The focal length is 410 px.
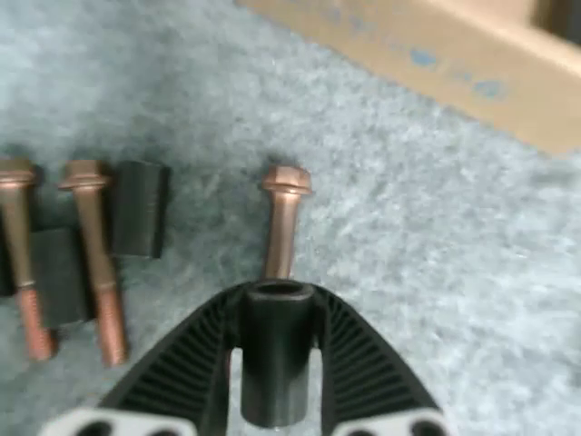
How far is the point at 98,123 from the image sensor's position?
15.4 cm

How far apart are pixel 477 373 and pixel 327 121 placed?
0.11 meters

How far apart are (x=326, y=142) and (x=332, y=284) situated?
5.3cm

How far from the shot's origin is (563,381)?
145mm

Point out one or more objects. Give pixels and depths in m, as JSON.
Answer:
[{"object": "copper bolt", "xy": [283, 213], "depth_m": 0.141}, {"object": "black sleeve", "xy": [277, 359], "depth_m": 0.102}]

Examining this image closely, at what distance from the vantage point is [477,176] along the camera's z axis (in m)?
0.15

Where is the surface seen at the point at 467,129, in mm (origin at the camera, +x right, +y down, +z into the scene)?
(61, -32, 150)

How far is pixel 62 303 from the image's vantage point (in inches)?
5.52

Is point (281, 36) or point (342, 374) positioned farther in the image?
point (281, 36)

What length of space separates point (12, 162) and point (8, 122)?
0.076 ft

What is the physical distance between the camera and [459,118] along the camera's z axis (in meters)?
0.15

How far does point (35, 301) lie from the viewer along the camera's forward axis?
0.14m

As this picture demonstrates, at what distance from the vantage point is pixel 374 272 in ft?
0.49

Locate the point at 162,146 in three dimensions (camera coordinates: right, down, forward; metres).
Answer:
(-0.052, -0.027, 0.153)

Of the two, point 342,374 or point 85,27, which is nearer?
point 342,374

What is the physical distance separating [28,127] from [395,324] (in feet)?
0.51

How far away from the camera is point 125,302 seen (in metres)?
0.15
